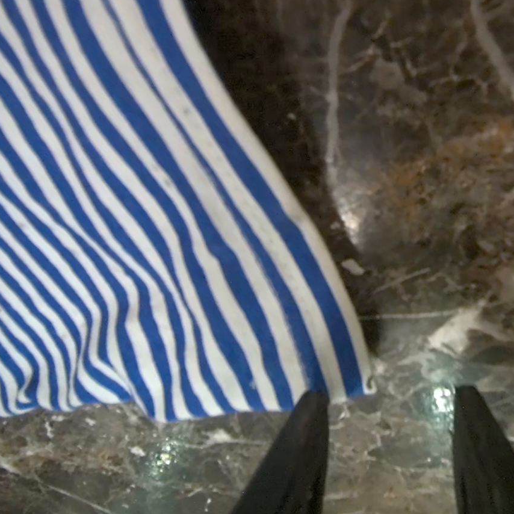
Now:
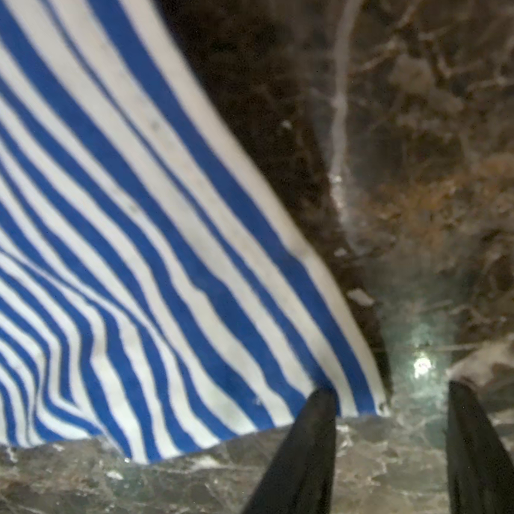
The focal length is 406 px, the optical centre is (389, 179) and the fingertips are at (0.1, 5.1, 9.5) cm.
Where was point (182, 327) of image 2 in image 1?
[199, 292]
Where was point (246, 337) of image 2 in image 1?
[248, 305]
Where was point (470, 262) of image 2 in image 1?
[441, 232]
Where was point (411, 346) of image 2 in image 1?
[397, 313]
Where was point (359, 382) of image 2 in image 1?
[347, 356]
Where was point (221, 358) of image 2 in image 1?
[227, 324]
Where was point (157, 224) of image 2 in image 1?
[184, 196]
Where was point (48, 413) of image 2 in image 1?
[87, 375]
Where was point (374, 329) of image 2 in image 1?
[365, 297]
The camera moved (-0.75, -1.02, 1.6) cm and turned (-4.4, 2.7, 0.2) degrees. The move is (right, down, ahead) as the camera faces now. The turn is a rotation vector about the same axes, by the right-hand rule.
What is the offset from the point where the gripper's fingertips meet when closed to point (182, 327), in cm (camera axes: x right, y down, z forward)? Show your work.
In image 1: (199, 292)
Lens distortion: small
Corrected for the turn = (199, 292) rotated by (4.4, -2.7, -0.2) degrees = (179, 262)
Disparity in y = 262 − 327 = -65 px
Pixels from centre = 262 − 179 = 83 px
Depth = (focal length × move down − pixels from centre × move ahead) / disparity = (406 × (-1.02) − 83 × 1.6) / (-65) = (-414.12 − 132.8) / (-65) = -546.92 / (-65) = 8.4 cm
Right of the camera ≈ -4.3 cm
Down from the camera ≈ 2.9 cm
Offset = (right, down, depth) − fingertips = (-4.3, 2.9, 8.4) − (0.1, 5.1, 9.5) = (-4.4, -2.2, -1.1) cm
Would closing now pinch that exact spot? no
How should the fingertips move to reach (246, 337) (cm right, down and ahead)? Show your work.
In image 1: (248, 305)
Lens distortion: small
Corrected for the turn = (248, 305) rotated by (4.4, -2.7, -0.2) degrees = (230, 274)
Disparity in y = 274 − 337 = -63 px
Pixels from centre = 274 − 179 = 95 px
Depth = (focal length × move down − pixels from centre × move ahead) / disparity = (406 × (-1.02) − 95 × 1.6) / (-63) = (-414.12 − 152) / (-63) = -566.12 / (-63) = 9.0 cm
Right of the camera ≈ -3.2 cm
Down from the camera ≈ 3.3 cm
Offset = (right, down, depth) − fingertips = (-3.2, 3.3, 9.0) − (0.1, 5.1, 9.5) = (-3.3, -1.8, -0.5) cm
Would closing now pinch that exact spot? no
